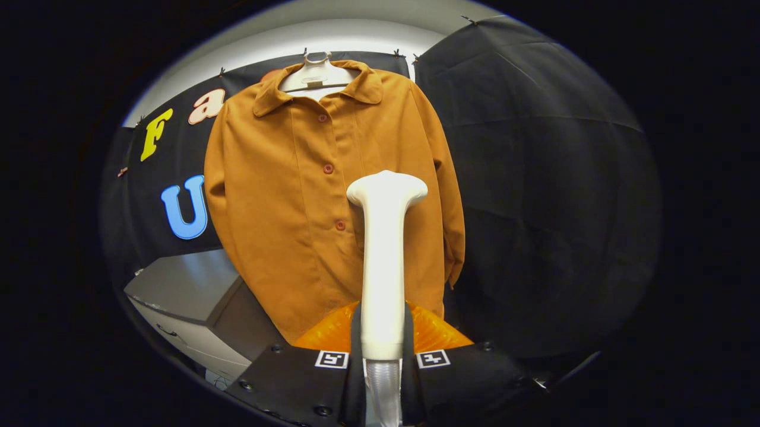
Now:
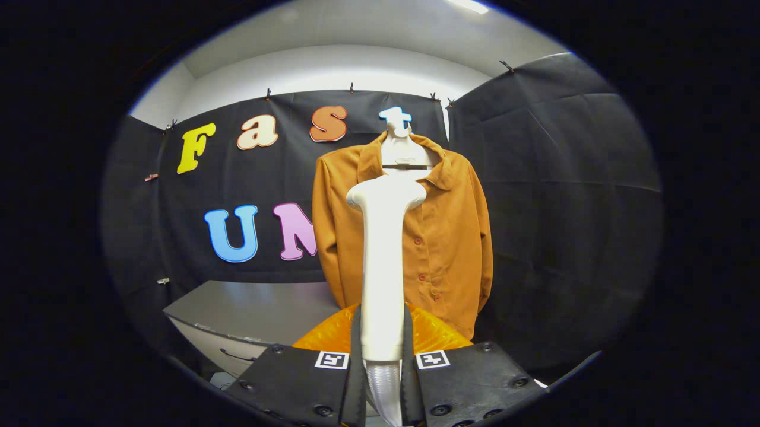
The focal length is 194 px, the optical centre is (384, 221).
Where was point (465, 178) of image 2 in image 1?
[403, 94]
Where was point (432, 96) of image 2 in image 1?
[395, 52]
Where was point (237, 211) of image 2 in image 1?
[187, 184]
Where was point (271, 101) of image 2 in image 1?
[224, 77]
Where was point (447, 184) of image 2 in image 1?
[373, 97]
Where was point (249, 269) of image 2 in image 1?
[202, 244]
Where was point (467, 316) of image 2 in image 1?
[427, 289]
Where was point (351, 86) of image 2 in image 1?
[305, 51]
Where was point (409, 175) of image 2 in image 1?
[320, 92]
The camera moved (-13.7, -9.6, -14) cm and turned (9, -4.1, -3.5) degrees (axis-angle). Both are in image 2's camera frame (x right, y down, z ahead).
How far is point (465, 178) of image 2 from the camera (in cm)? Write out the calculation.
In image 1: (403, 94)
Lens distortion: too large to triangulate
Estimated depth ≈ 46.5 cm
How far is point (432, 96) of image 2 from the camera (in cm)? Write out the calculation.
In image 1: (395, 52)
Lens distortion: too large to triangulate
Estimated depth ≈ 111.7 cm
